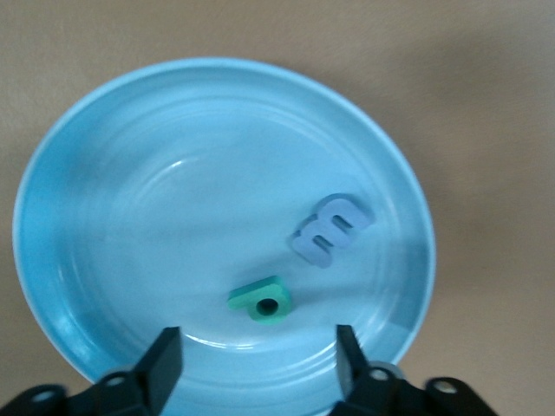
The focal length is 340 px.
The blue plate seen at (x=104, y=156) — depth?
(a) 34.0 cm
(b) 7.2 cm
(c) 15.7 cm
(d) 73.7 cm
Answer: c
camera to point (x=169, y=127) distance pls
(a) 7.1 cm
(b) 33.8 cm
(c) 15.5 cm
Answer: c
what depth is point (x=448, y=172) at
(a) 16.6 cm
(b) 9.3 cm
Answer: a
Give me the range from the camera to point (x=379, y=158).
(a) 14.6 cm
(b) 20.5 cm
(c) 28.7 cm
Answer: a
